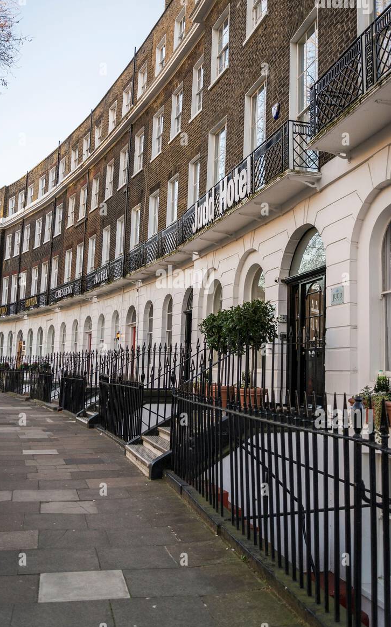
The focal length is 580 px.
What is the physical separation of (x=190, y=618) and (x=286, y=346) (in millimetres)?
7984

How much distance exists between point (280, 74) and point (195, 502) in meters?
9.64

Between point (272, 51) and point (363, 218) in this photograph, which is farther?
point (272, 51)

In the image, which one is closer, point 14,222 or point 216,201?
point 216,201

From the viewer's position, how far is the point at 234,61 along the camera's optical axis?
1561cm

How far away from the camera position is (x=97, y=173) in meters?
30.3

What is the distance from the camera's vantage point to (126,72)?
2704 cm

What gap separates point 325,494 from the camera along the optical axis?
4021mm

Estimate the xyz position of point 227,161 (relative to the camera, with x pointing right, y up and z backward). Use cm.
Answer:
(85, 409, -1561)

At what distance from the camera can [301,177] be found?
34.7ft

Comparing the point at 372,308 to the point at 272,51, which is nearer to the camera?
the point at 372,308

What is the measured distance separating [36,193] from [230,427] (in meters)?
38.8

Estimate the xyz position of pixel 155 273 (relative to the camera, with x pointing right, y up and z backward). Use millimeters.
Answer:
(-1445, 1447, -20926)

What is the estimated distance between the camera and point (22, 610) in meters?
4.12

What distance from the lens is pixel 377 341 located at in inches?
345

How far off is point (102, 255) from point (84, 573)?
24226 mm

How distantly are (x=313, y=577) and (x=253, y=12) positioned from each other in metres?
13.9

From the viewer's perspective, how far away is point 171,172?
20.6 metres

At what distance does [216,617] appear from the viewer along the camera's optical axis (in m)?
4.13

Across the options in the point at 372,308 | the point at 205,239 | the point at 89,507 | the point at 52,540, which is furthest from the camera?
the point at 205,239

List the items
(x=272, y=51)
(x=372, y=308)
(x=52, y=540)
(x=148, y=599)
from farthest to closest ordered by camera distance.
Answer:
(x=272, y=51)
(x=372, y=308)
(x=52, y=540)
(x=148, y=599)

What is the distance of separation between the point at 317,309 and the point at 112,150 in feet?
65.6

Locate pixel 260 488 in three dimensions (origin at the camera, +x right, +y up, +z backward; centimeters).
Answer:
(62, -165, -553)
